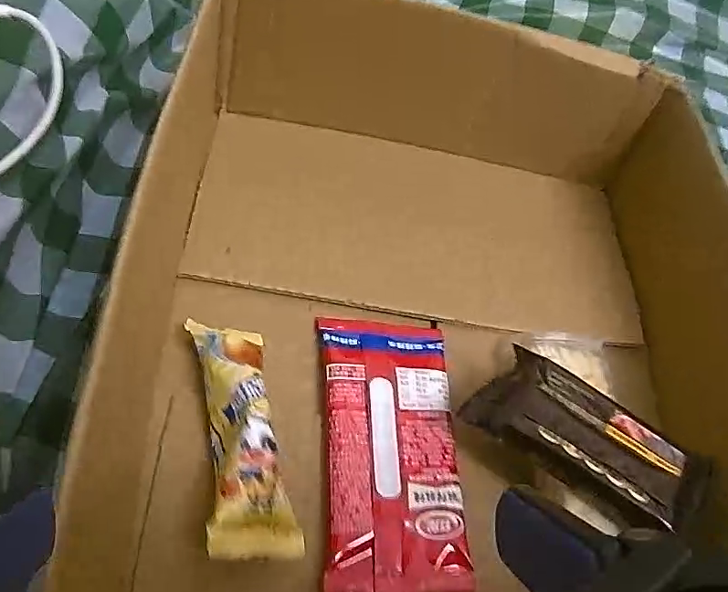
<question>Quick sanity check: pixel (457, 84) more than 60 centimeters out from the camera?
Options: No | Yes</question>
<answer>No</answer>
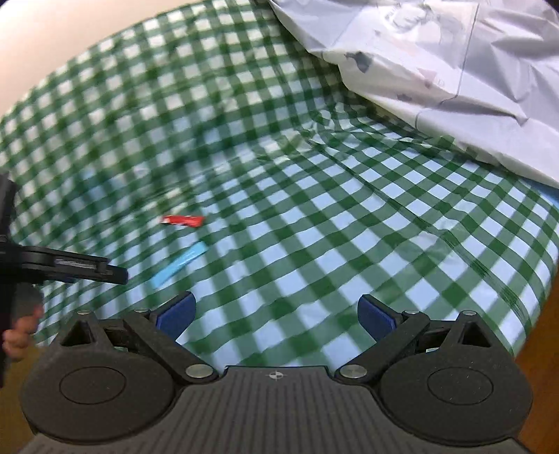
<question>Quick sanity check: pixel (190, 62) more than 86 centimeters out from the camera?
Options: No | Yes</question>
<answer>No</answer>
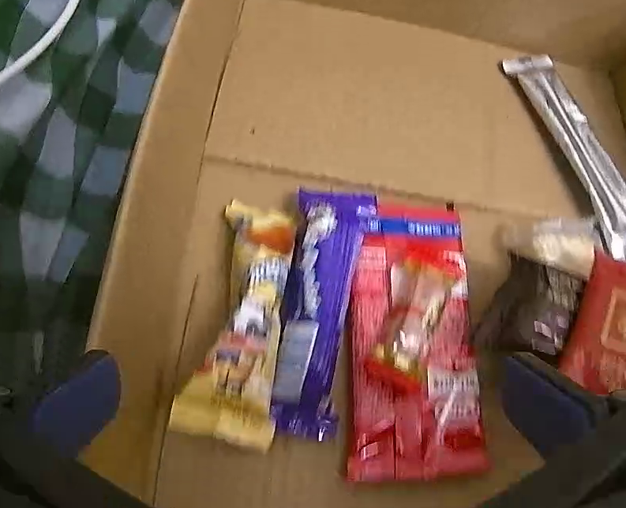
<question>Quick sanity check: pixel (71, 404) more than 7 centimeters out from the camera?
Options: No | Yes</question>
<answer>Yes</answer>
